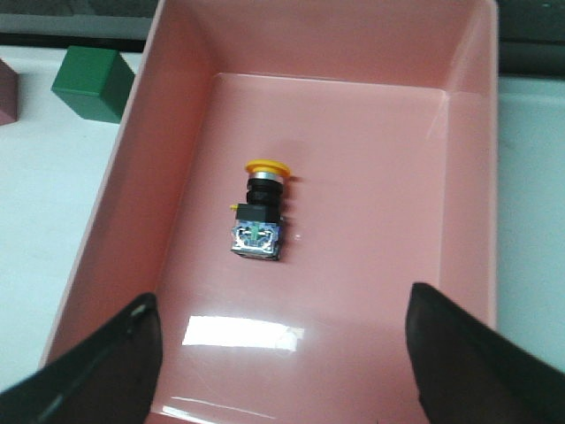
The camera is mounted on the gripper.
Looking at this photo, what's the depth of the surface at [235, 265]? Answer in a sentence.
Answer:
It's 34.7 cm away.
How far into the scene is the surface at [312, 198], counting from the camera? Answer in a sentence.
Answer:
It's about 35.8 cm away.
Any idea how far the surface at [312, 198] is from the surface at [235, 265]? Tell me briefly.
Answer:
Close to 8.2 cm.
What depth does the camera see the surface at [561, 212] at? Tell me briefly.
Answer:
About 33.8 cm from the camera.
